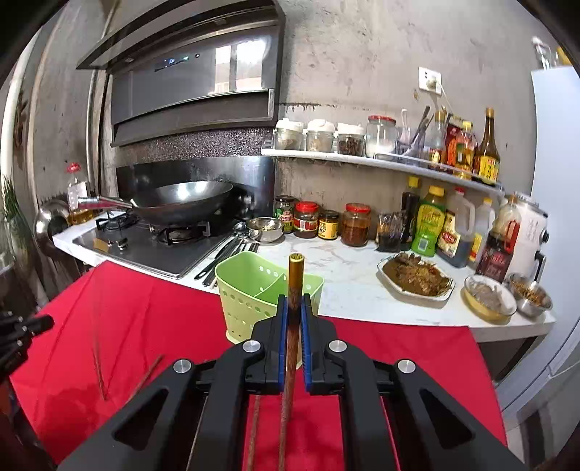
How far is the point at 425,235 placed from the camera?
656 millimetres

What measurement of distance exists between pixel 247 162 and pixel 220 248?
33.0 centimetres

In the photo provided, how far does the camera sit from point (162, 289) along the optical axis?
0.443 m

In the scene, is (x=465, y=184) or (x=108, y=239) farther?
(x=108, y=239)

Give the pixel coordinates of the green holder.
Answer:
[254, 294]

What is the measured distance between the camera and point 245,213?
838mm

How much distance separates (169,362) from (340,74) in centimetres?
87.2

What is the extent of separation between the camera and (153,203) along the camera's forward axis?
2.223 ft

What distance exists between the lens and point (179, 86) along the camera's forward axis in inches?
23.91

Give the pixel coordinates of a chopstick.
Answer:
[295,279]

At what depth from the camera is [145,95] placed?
2.082ft

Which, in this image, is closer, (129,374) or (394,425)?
(394,425)

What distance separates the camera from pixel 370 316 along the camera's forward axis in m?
0.418

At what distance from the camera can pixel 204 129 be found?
2.394 ft

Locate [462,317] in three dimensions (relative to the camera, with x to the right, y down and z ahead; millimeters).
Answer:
(396, 162, 392)

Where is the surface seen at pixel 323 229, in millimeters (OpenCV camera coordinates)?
(104, -61, 739)

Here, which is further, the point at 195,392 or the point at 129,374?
the point at 129,374

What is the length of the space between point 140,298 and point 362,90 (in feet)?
2.810

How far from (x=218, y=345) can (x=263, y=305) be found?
0.481 feet
